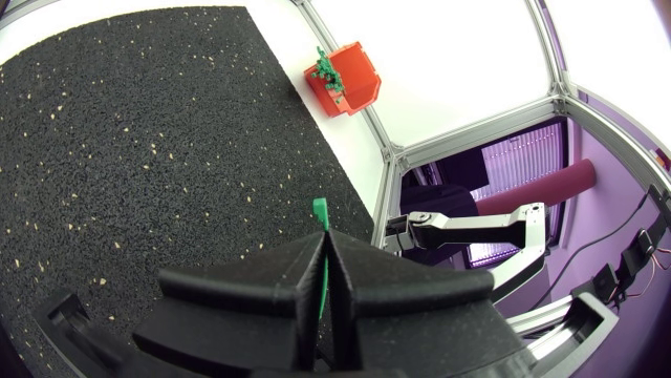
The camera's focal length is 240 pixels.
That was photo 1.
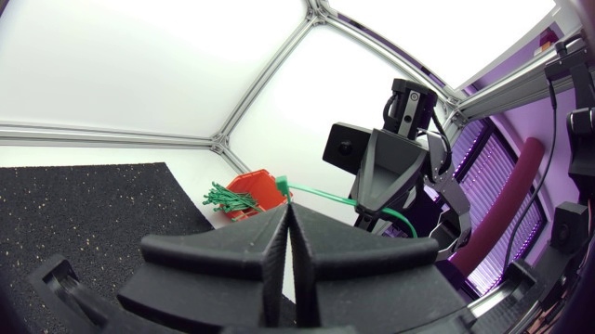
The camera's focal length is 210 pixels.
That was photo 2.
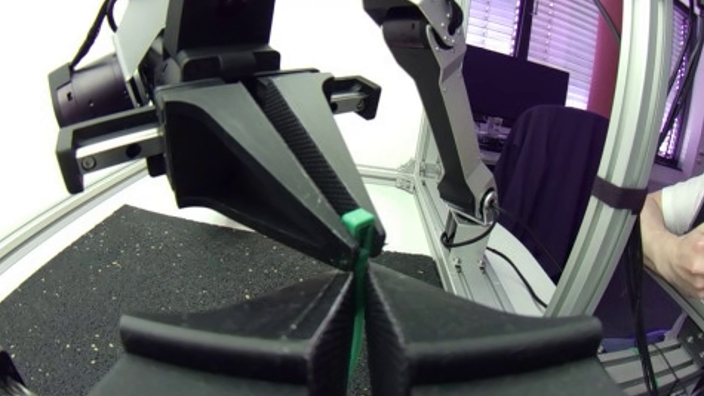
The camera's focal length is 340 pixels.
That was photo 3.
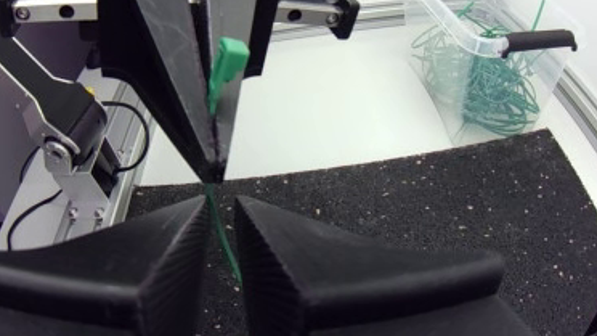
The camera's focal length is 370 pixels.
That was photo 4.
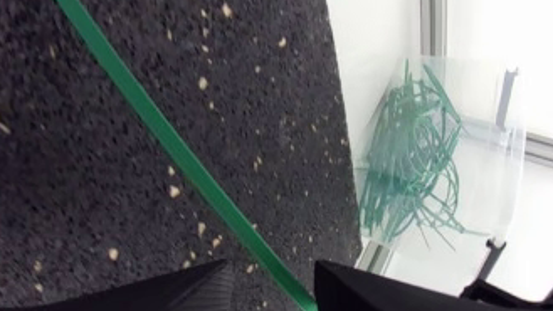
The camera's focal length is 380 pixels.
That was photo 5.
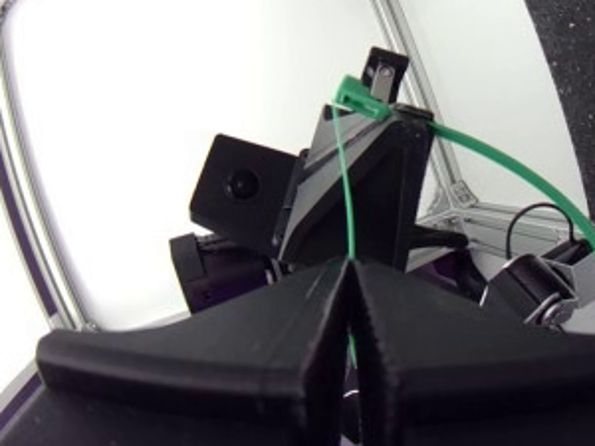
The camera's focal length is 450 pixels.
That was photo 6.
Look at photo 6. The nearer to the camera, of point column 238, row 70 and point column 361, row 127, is point column 361, row 127.
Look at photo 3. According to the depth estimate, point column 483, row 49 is 1.628m from the camera.
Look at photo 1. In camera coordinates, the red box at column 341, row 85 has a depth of 0.421m.
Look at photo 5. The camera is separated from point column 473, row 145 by 0.356m.
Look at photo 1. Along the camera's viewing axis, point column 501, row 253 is 2.905m out.
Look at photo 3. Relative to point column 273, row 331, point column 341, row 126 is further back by 0.825m.
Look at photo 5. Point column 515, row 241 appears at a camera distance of 0.562m.
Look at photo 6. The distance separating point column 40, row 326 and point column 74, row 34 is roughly 0.538m.
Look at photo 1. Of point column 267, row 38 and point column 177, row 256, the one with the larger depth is point column 267, row 38.
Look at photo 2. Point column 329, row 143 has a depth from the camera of 0.218m.
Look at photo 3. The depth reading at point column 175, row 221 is 0.534m.
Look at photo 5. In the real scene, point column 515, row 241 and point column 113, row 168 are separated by 0.657m, point to point.
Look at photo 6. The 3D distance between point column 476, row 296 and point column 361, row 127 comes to 0.852m.
